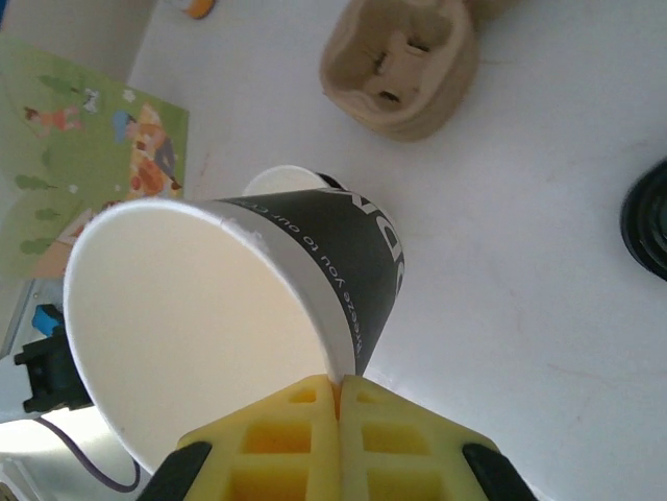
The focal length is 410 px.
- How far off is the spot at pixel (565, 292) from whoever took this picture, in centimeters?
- roughly 32.3 cm
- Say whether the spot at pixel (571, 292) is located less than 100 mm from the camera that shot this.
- no
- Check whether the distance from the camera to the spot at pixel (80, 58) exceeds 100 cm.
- no
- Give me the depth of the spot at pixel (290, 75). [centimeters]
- roughly 45.1 cm
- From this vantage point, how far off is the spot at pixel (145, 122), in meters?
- roughly 0.469 m
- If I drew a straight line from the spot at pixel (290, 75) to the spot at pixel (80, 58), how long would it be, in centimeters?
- roughly 32.0 cm
